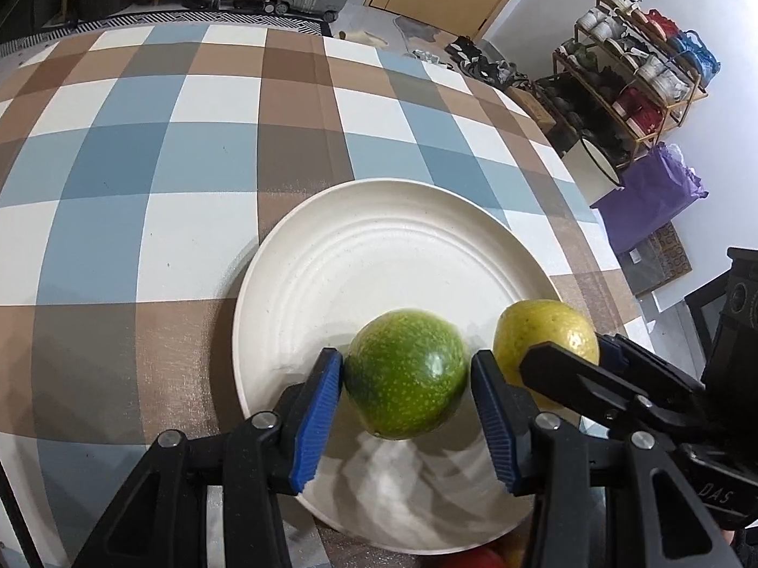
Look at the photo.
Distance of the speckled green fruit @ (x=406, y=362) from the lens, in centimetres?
10.3 cm.
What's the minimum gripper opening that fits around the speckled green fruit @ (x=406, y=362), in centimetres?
4.4 cm.
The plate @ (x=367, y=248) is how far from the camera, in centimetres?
18.2 cm.
